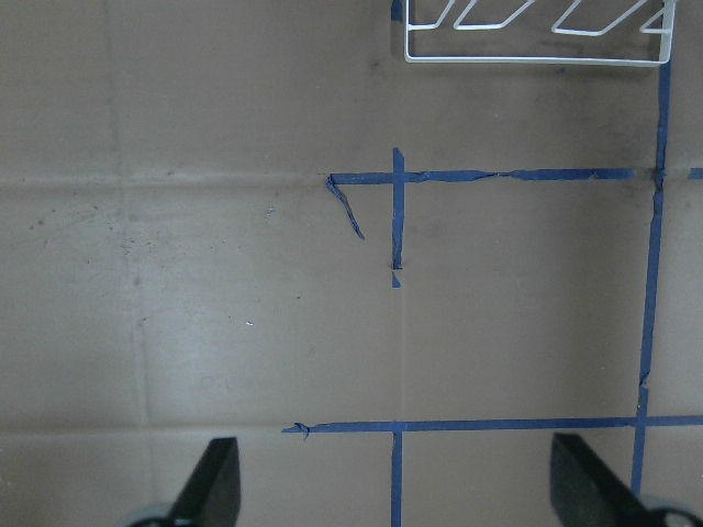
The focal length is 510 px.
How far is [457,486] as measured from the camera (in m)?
0.511

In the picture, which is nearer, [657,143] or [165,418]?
[657,143]

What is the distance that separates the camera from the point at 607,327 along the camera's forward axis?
1.601 feet

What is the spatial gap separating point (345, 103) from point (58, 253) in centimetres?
29.9

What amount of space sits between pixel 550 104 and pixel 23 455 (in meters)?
0.608

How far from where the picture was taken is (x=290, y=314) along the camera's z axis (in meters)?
0.484

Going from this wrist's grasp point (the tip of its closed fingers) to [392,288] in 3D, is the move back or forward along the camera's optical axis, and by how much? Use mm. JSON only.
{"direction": "forward", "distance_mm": 321}

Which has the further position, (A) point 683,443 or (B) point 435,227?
(A) point 683,443

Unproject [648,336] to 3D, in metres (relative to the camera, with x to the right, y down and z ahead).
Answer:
(0.281, 0.074, 0.489)

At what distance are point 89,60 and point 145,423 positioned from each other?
13.44 inches

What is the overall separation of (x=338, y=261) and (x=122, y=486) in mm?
317

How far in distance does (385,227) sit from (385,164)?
0.058m

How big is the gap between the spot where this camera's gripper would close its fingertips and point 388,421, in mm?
355

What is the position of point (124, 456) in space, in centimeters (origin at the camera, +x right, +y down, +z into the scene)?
(-23.1, 19.5, 50.4)

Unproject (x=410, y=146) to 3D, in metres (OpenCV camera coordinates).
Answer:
(0.048, -0.103, 0.462)

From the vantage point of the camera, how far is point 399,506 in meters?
0.514

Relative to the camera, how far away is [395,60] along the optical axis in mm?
450

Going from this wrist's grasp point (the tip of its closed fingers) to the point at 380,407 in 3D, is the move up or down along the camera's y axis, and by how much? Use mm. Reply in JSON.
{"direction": "down", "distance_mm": 85}

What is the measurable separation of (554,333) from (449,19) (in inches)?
11.98

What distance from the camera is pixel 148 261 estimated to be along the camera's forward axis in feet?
1.556

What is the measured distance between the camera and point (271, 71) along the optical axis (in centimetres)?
45.1

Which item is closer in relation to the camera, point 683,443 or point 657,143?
point 657,143

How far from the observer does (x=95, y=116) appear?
453mm

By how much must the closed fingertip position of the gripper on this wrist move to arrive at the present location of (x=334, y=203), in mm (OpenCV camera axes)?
(-32, -112, 309)

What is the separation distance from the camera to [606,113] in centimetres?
45.8
